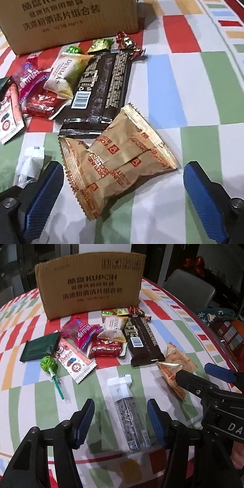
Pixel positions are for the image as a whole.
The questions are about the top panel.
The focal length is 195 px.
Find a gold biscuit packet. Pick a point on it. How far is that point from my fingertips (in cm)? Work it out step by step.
Where the fingertips would meet: at (125, 163), depth ≈ 12.9 cm
Gold biscuit packet: at (118, 164), depth ≈ 12.6 cm
Ahead = object depth − fingertip depth = 12.6 − 12.9 = -0.3 cm
Right of the fingertips ≈ -0.5 cm
Down from the fingertips ≈ 0.0 cm
Distance = √(ahead² + right² + down²) = √((-0.3)² + (-0.5)² + 0.0²) = 0.6 cm
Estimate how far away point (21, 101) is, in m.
0.223
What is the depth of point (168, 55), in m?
0.238
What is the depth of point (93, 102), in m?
0.194
